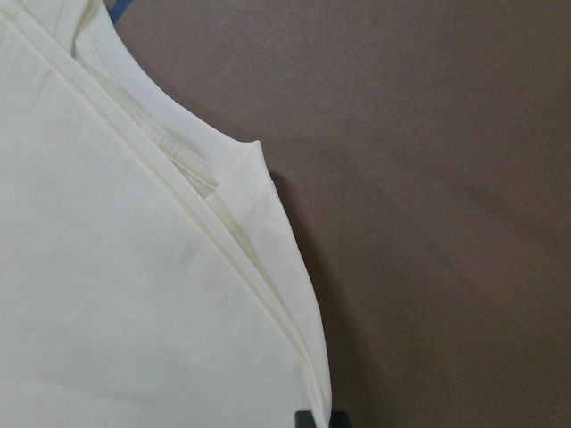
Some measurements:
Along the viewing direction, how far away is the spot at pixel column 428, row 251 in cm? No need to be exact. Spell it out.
Nineteen centimetres
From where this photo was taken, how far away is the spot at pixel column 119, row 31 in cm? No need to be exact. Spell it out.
Twenty-six centimetres
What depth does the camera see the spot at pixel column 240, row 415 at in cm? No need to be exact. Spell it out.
Twenty centimetres
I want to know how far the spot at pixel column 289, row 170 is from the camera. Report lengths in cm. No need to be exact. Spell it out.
Twenty-one centimetres
